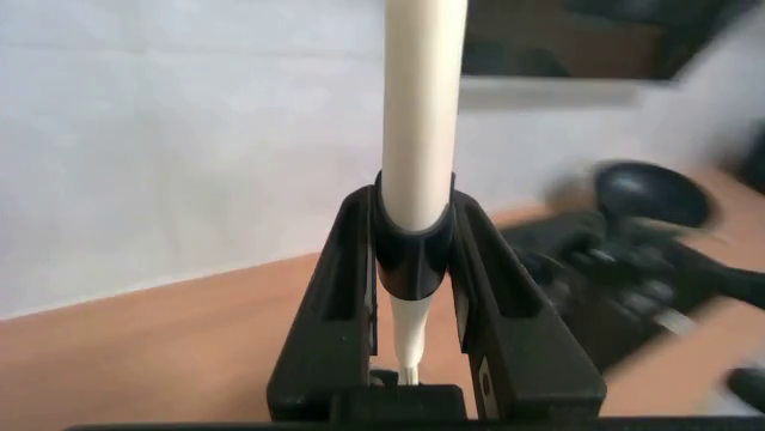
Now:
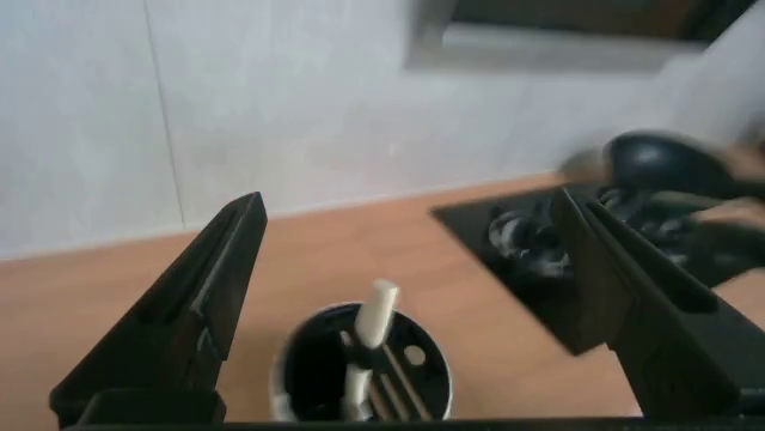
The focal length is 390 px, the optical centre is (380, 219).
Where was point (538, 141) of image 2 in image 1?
[524, 172]
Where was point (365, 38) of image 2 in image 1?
[354, 85]
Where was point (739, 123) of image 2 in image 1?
[711, 148]
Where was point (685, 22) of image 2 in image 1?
[658, 61]
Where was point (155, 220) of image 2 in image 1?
[145, 272]
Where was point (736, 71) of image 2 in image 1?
[706, 100]
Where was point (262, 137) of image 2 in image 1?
[253, 184]
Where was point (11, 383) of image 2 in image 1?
out of view
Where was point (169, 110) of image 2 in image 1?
[159, 163]
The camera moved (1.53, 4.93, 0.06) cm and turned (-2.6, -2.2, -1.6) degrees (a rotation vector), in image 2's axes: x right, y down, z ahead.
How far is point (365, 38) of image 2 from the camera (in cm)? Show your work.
Match in image 1: (354, 85)
Lens distortion: small
Without the rotation = (354, 85) rotated by (2.6, 2.2, 1.6) degrees = (373, 65)
Shift in y = 65 - 38 = 27 px
Pixels from centre = 65 - 219 = -154 px
Depth = (focal length × move down - pixels from centre × move ahead) / shift = (390 × 4.93 - (-154) × 0.06) / 27 = (1922.7 - (-9.24)) / 27 = 1931.94 / 27 = 71.6 cm
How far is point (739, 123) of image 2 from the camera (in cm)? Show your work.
Match in image 1: (711, 148)
Lens distortion: too large to triangulate
Depth ≈ 140.2 cm
